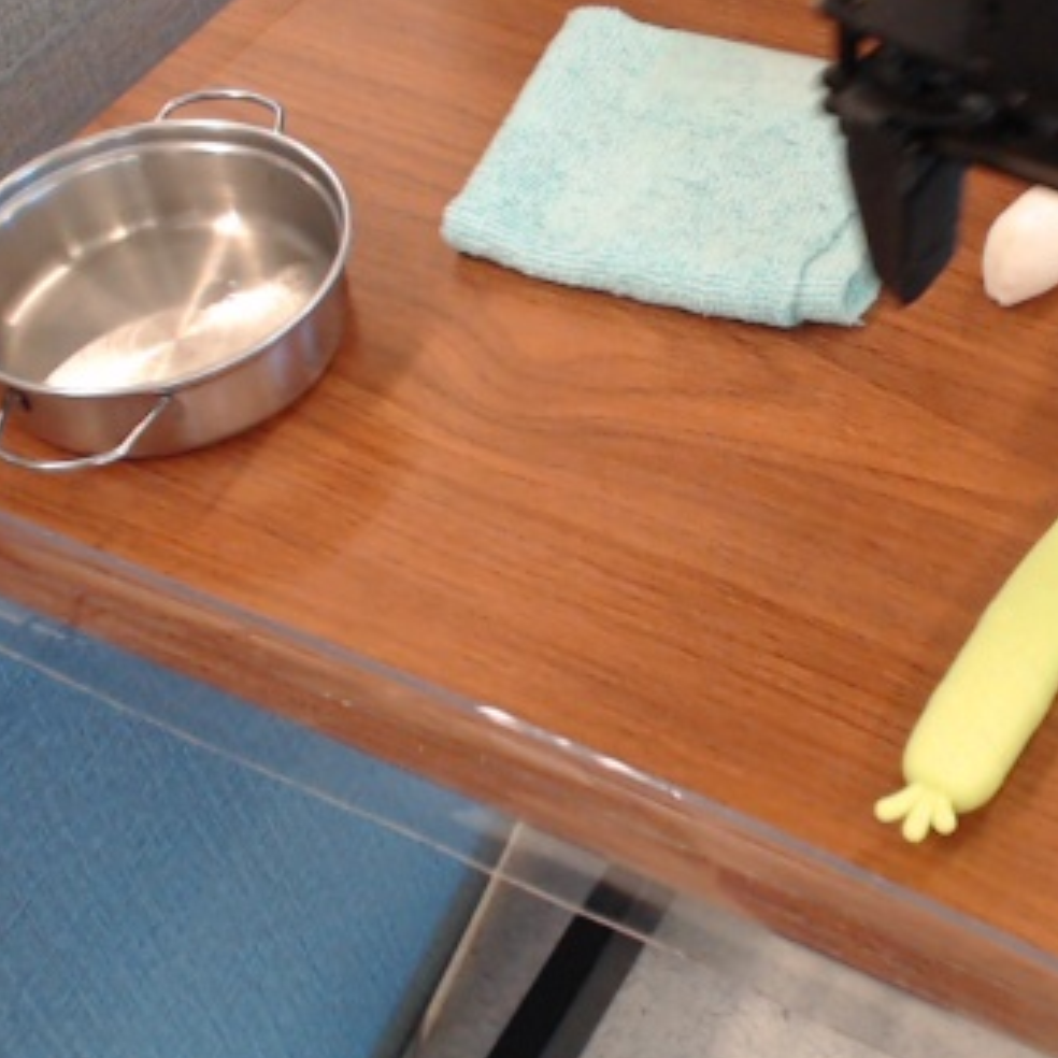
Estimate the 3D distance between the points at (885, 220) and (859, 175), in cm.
1.1
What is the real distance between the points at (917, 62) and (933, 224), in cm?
4.1
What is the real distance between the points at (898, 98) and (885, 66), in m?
0.007
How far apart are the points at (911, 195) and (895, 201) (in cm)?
0.5
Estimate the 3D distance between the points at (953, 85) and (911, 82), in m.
0.010
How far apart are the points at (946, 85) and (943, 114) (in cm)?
1.0
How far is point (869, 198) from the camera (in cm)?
39.9
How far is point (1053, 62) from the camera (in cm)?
35.5
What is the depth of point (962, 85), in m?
0.399
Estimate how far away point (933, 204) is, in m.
0.412
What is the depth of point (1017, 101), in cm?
36.2
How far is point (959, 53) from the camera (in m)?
0.371
